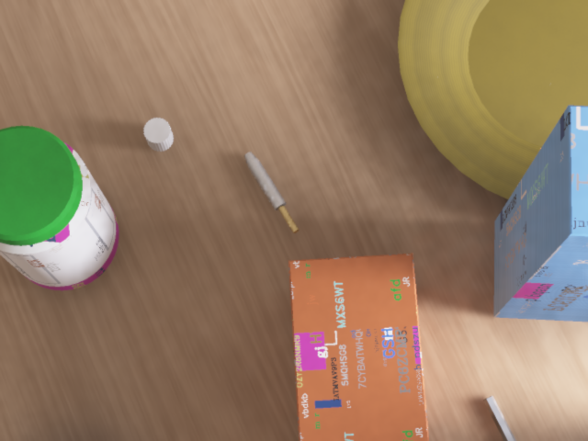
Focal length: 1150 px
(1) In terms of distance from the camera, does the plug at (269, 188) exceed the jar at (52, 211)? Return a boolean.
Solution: True
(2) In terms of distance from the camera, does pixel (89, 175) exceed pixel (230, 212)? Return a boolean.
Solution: False
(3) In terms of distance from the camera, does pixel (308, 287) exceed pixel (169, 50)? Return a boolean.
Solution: False
